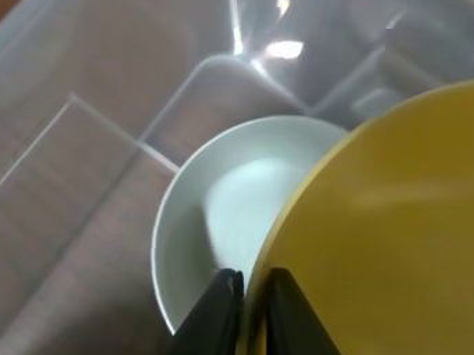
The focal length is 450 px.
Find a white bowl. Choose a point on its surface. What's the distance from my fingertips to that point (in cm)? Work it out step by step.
Where the fingertips would meet: pixel (248, 305), depth ≈ 9.5 cm
White bowl: pixel (236, 180), depth ≈ 24.4 cm
Ahead = object depth − fingertip depth = 24.4 − 9.5 = 14.9 cm
Right of the fingertips ≈ -0.7 cm
Down from the fingertips ≈ -1.4 cm
Distance = √(ahead² + right² + down²) = √(14.9² + (-0.7)² + (-1.4)²) = 15.0 cm
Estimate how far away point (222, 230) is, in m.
0.240
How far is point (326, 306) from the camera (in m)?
0.123
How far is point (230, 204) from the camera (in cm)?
24.3
